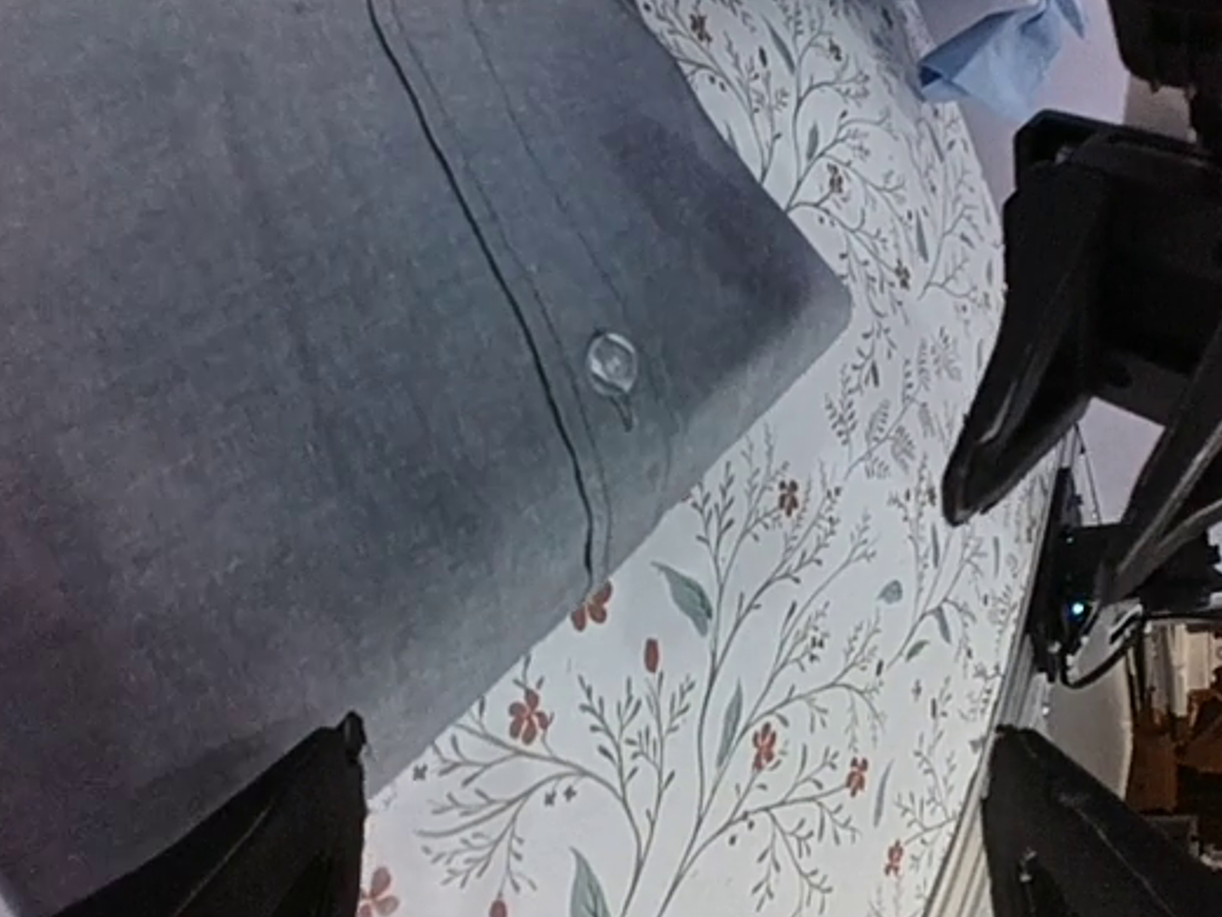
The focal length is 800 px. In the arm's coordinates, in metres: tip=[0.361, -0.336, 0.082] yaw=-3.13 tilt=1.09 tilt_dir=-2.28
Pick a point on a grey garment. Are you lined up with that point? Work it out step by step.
Grey garment: at (363, 280)
Spot straight below the gripper: (437, 729)
Gap right in the image ≈ -0.024 m
Gap up in the image ≈ 0.074 m
Image right, in the arm's axes = (cos(yaw), sin(yaw)) = (cos(-3.13), sin(-3.13)) = (-1.000, -0.012)
Image up, in the arm's axes = (-sin(yaw), cos(yaw)) = (0.012, -1.000)
Move = gap right × image right + gap up × image up = -0.024 × (-1.000, -0.012) + 0.074 × (0.012, -1.000) = (0.025, -0.074) m
Goal = tip + move = (0.361, -0.336) + (0.025, -0.074) = (0.386, -0.410) m
Distance to move = √(0.025² + (-0.074)²) = 0.078 m
Lined up (within 0.02 m)? 0.078 ≥ 0.02, so no
